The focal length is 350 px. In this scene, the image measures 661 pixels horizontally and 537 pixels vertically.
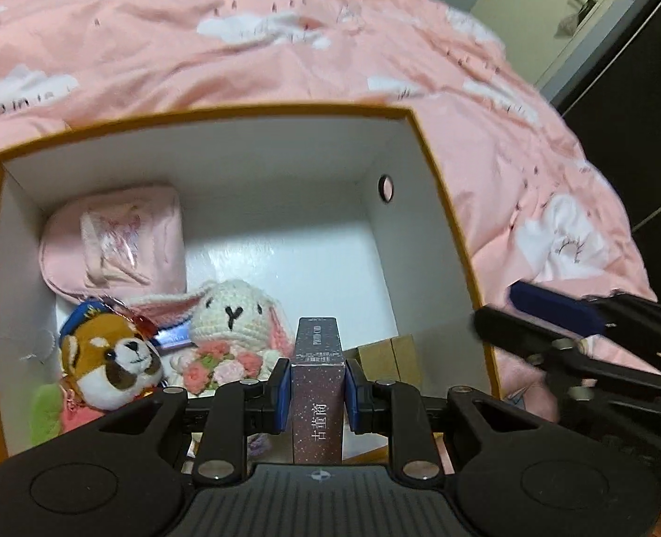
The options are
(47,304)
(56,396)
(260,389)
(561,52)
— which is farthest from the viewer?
(561,52)

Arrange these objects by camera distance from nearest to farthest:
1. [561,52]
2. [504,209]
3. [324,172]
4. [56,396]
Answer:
1. [56,396]
2. [324,172]
3. [504,209]
4. [561,52]

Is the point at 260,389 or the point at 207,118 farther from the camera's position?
the point at 207,118

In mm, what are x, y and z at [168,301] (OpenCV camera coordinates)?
(-115, 23, 228)

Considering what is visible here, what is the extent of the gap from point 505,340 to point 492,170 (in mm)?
283

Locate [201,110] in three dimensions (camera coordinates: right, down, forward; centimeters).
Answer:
(-7.8, -9.8, 18.8)

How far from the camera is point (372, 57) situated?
0.561 metres

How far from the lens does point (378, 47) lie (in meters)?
0.601

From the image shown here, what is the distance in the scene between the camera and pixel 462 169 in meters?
0.324

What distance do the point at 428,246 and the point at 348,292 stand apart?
85 millimetres

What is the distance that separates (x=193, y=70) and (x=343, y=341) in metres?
0.344

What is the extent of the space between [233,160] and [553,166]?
57.4cm

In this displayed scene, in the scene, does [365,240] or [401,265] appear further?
[365,240]

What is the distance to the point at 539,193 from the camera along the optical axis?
0.423 meters

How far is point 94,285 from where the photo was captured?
212 millimetres

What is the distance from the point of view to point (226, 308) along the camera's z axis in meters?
0.218

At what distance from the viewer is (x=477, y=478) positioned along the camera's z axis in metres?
0.051

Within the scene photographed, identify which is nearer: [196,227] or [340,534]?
[340,534]

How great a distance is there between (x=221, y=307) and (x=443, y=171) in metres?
0.236

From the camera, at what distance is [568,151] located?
0.621 metres

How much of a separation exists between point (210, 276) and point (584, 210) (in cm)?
47.6

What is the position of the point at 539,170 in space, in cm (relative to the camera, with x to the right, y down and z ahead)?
(36.4, -17.3, 51.3)

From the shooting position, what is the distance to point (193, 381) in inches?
6.82
